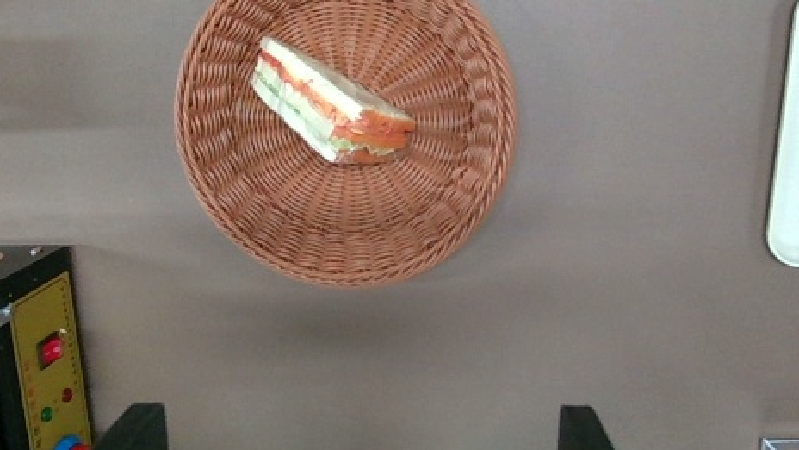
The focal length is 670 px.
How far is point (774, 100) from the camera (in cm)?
61.1
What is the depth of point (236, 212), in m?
0.61
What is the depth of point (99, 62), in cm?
61.9
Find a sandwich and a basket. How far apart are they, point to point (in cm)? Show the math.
Sandwich: at (331, 100), depth ≈ 50.9 cm
Basket: at (233, 185), depth ≈ 61.3 cm
Difference across the image ≈ 12.1 cm
Depth difference = 61.3 - 50.9 = 10.4 cm
Total distance = sqrt(difference across the image^2 + depth difference^2) = sqrt(12.1^2 + 10.4^2) = 16.0 cm
